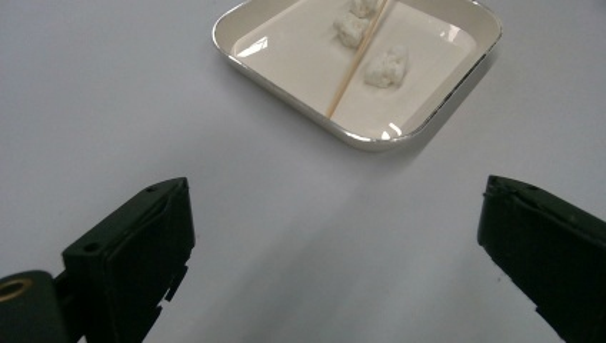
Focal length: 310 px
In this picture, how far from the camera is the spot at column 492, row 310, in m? 0.130 m.
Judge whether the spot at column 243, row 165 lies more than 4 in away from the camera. Yes.
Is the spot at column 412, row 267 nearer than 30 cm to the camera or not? Yes.
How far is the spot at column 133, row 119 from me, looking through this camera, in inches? The spot at column 133, row 119 sits about 7.3 in away.
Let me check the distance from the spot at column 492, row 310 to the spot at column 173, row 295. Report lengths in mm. It's about 137 mm.
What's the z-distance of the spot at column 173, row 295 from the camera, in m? It's 0.135 m away.
